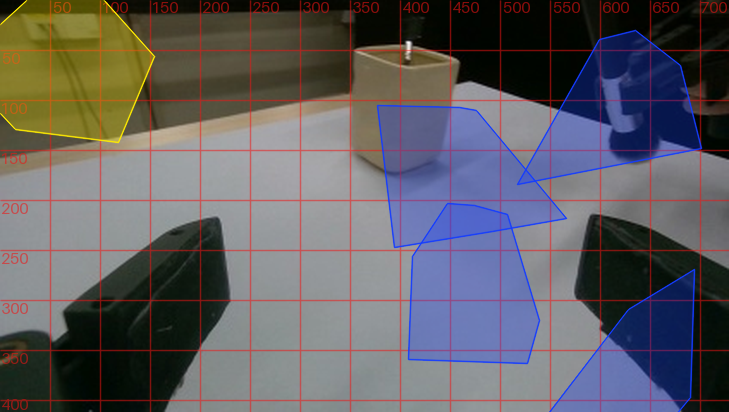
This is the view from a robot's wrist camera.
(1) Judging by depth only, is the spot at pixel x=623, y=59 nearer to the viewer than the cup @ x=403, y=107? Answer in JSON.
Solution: {"estimate": true}
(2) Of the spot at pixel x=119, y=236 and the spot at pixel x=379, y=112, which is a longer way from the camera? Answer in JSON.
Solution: {"estimate": "spot at pixel x=379, y=112"}
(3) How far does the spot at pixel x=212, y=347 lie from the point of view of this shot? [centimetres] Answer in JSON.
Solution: {"estimate_cm": 20.4}
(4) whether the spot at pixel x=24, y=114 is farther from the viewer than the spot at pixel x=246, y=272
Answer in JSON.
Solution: {"estimate": true}
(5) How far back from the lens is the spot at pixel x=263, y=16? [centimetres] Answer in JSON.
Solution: {"estimate_cm": 150.8}
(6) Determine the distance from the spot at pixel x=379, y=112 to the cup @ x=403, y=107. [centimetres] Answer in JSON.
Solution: {"estimate_cm": 2.6}
